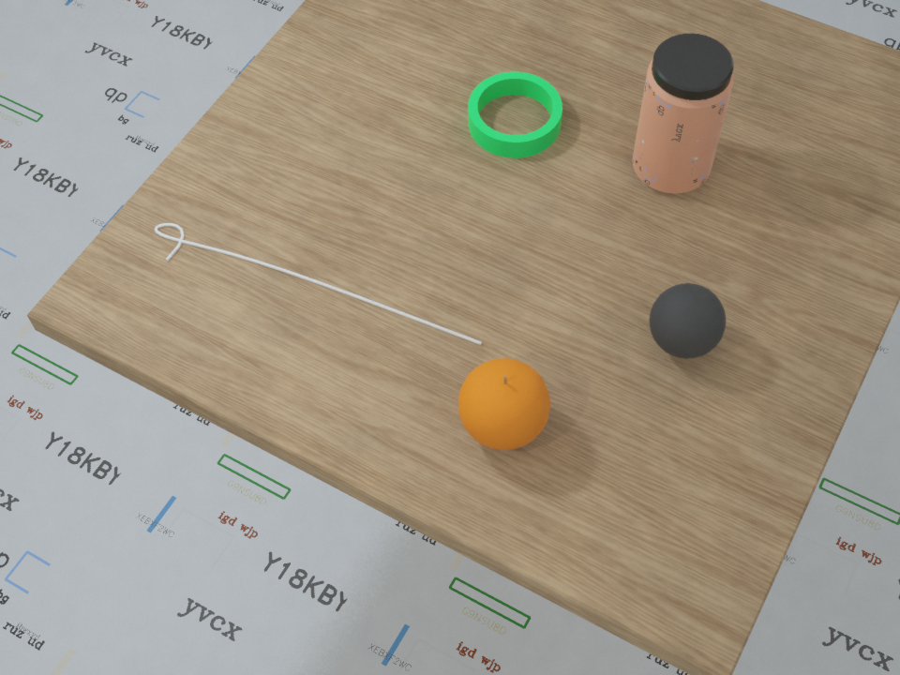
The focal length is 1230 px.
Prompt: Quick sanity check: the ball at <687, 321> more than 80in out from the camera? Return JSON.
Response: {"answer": false}

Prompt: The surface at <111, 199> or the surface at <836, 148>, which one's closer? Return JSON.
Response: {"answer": "surface at <836, 148>"}

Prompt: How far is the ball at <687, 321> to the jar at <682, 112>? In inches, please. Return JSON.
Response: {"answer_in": 7.6}

